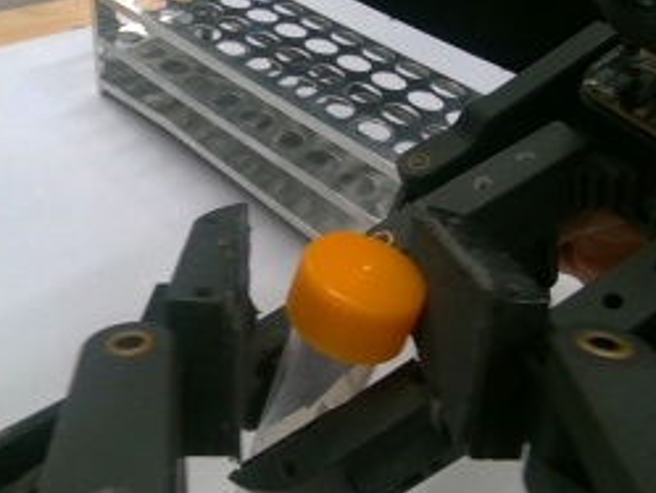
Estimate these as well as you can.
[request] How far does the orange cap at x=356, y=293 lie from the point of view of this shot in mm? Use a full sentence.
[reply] The orange cap at x=356, y=293 has a depth from the camera of 81 mm.
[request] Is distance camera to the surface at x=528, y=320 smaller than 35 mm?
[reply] No.
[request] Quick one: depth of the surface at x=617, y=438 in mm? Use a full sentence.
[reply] The surface at x=617, y=438 has a depth from the camera of 65 mm.
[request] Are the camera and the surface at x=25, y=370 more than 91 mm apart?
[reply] Yes.
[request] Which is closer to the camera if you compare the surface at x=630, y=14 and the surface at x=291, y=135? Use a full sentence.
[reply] Between the surface at x=291, y=135 and the surface at x=630, y=14, the nearer to the camera turns out to be the surface at x=630, y=14.
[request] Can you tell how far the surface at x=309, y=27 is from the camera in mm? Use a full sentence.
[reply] The distance from the camera to the surface at x=309, y=27 is 335 mm.
